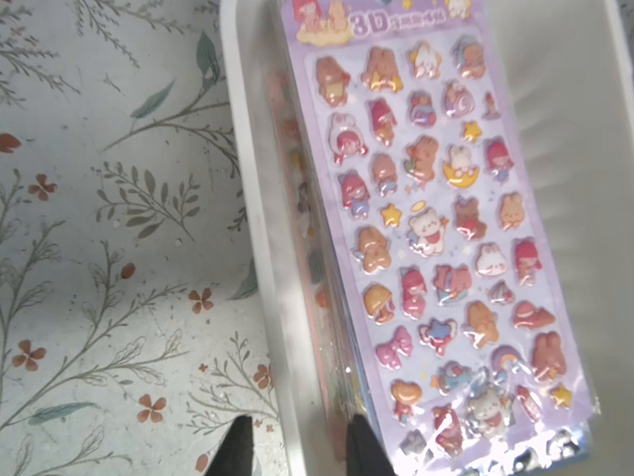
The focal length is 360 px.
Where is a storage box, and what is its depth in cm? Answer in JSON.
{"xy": [613, 273], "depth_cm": 15.6}
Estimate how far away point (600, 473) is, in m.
0.150
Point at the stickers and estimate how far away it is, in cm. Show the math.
Position in the image: (444, 223)
Edge pixels: (323, 249), (532, 193)
Size in pixels = √((532 − 323)² + (249 − 193)²) = 216 px
True size ≈ 9.5 cm
Depth = focal length × true size / size in pixels = 360 × 9.5 / 216 = 15.8 cm
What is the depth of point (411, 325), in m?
0.143
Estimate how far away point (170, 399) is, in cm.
17.6
